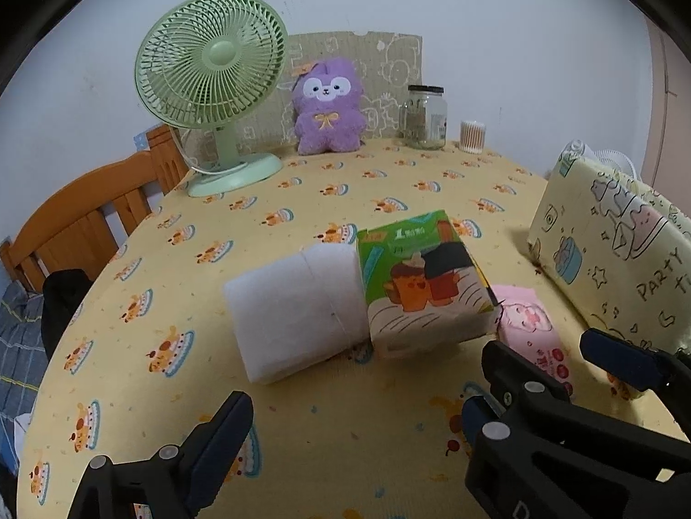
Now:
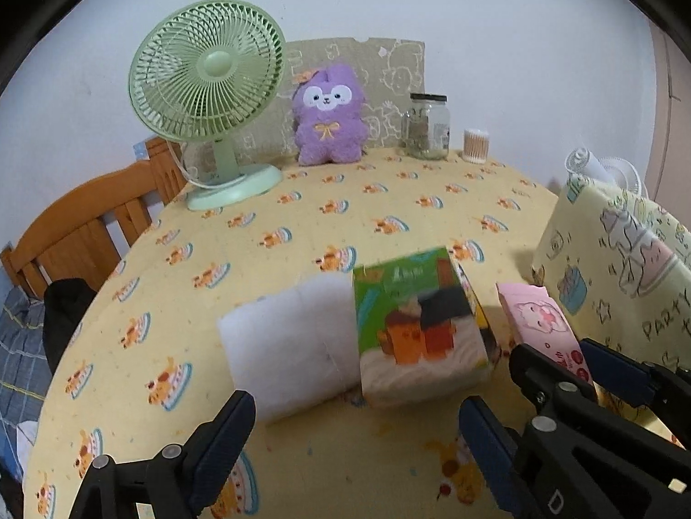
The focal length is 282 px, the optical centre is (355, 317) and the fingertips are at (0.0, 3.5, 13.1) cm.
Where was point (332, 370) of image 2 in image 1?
[337, 326]
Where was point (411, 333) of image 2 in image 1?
[417, 283]
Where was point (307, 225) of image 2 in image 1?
[308, 206]
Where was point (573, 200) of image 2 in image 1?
[565, 174]
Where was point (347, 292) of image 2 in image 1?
[351, 255]
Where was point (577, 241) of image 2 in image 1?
[571, 212]
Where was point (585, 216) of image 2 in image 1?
[577, 188]
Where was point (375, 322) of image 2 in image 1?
[380, 276]
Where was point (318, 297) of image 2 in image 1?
[323, 259]
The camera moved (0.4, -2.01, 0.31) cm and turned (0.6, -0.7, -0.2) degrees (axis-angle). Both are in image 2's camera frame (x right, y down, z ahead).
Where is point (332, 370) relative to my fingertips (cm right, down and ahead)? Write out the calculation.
Same point in image 1: (337, 326)
Lens distortion: small
Without the rotation = (337, 326) rotated by (-0.6, 0.7, 0.2) degrees = (340, 329)
Disparity in y = 329 - 370 = -41 px
Pixels from centre = 329 - 317 = 12 px
Depth = (focal length * move down - pixels from centre * move ahead) / disparity = (282 * (-2.01) - 12 * 0.31) / (-41) = (-566.82 - 3.72) / (-41) = -570.54 / (-41) = 13.9 cm
Right of the camera = (x - centre x) * depth / focal length = (332 - 355) * 13.9 / 282 = -1.1 cm
Down from the camera = (y - centre y) * depth / focal length = (370 - 317) * 13.9 / 282 = 2.6 cm
Offset = (right, down, depth) - fingertips = (-1.1, 2.6, 13.9) - (0.0, 3.5, 13.1) = (-1.1, -0.9, 0.8) cm
Would the fingertips close on that exact spot? maybe
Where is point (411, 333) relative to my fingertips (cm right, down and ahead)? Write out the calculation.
Same point in image 1: (417, 283)
Lens distortion: small
Without the rotation = (417, 283) rotated by (-0.6, 0.7, 0.2) degrees = (421, 286)
Disparity in y = 286 - 333 = -47 px
Pixels from centre = 286 - 317 = -31 px
Depth = (focal length * move down - pixels from centre * move ahead) / disparity = (282 * (-2.01) - (-31) * 0.31) / (-47) = (-566.82 - (-9.61)) / (-47) = -557.21 / (-47) = 11.9 cm
Right of the camera = (x - centre x) * depth / focal length = (411 - 355) * 11.9 / 282 = 2.4 cm
Down from the camera = (y - centre y) * depth / focal length = (333 - 317) * 11.9 / 282 = 0.7 cm
Offset = (right, down, depth) - fingertips = (2.4, 0.7, 11.9) - (0.0, 3.5, 13.1) = (2.4, -2.8, -1.2) cm
Would the fingertips close on that exact spot? no
